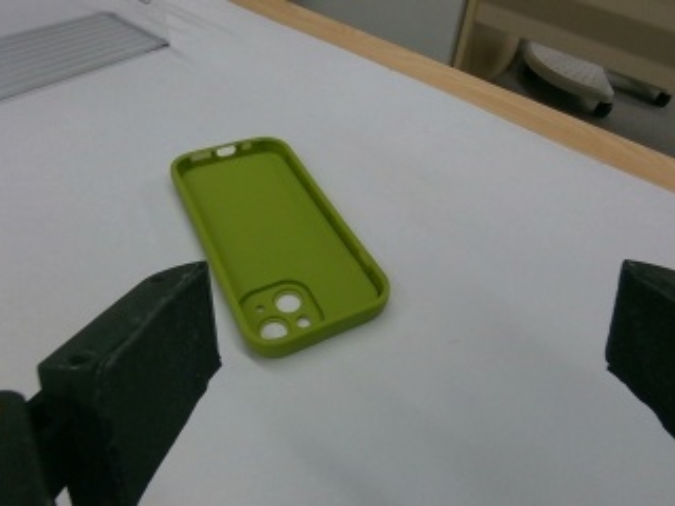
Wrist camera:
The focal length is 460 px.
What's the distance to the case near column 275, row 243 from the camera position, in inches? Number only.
10.2
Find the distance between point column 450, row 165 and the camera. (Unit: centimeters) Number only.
32.5
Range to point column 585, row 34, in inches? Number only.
47.6
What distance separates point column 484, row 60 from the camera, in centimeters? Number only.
161.3
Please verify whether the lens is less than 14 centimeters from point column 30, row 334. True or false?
False.
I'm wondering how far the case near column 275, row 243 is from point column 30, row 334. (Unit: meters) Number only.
0.119
